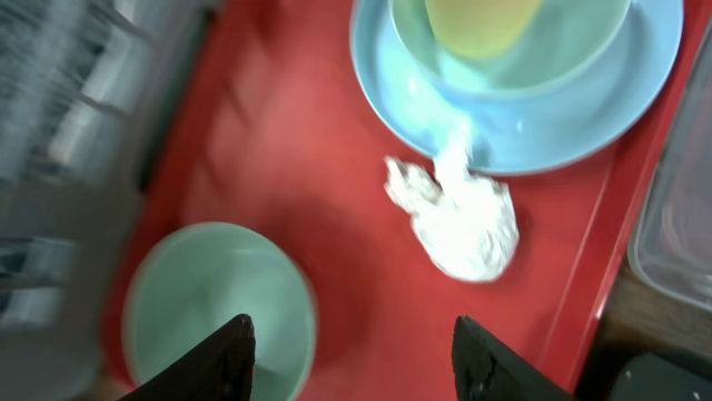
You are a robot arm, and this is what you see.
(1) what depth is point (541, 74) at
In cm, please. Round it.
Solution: Close to 22 centimetres.
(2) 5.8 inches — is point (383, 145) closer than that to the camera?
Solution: no
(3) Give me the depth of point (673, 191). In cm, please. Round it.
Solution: The camera is 20 centimetres from point (673, 191).
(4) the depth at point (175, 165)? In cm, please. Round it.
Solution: It's roughly 27 centimetres from the lens.
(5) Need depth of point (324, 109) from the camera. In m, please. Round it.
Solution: It's roughly 0.26 metres from the lens.
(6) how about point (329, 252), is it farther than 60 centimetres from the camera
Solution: no
